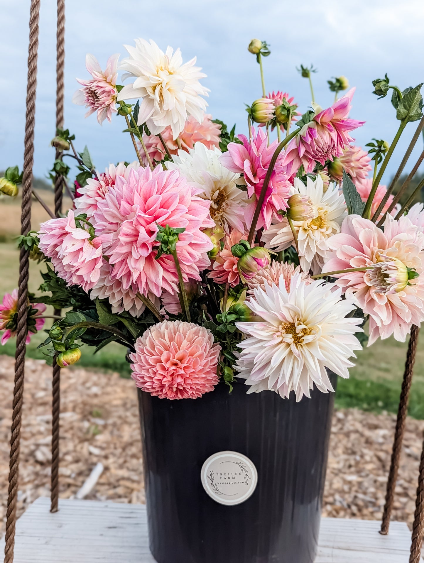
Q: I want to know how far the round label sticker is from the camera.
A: 96 cm
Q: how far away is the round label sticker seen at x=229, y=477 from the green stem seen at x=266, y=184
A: 39 cm
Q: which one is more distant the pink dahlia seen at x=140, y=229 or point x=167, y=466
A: point x=167, y=466
